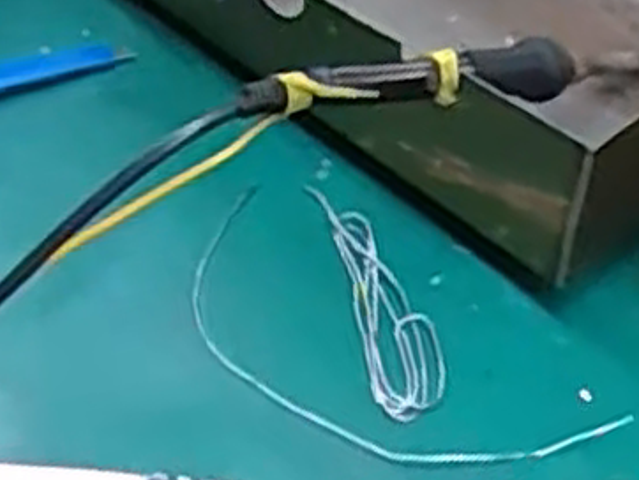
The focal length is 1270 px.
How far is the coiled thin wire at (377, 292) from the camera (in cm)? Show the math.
Edges: (323, 193), (395, 421)
True size ≈ 8.1 cm
Size in the image = √((395 − 323)² + (421 − 193)²) = 239 px
Distance = focal length × true size / size in the image = 1270 × 8.1 / 239 = 43.0 cm
